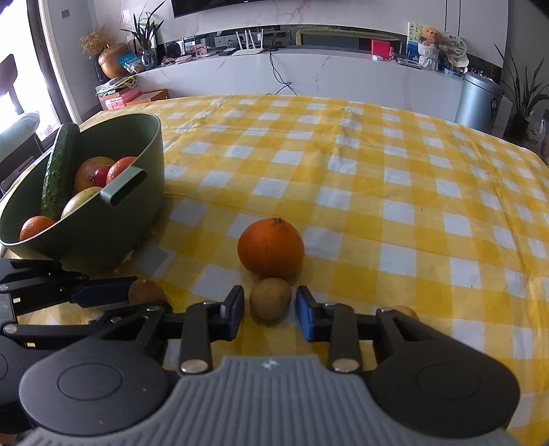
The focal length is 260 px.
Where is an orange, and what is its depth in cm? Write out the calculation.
Position in the image: (271, 249)
Edges: (237, 247), (304, 247)
Apparent size = 304 - 237 = 67 px
True size: about 4.4 cm
Distance from the camera = focal length * true size / apparent size = 260 * 4.4 / 67 = 17.1 cm
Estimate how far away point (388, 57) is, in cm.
119.1
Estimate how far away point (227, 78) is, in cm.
151.6
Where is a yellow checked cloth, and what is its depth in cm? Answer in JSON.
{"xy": [422, 212], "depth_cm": 21.1}
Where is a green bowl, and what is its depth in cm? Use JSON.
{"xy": [90, 242], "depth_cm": 14.9}
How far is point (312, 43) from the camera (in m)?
1.42
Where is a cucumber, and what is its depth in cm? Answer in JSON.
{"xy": [56, 191], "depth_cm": 19.4}
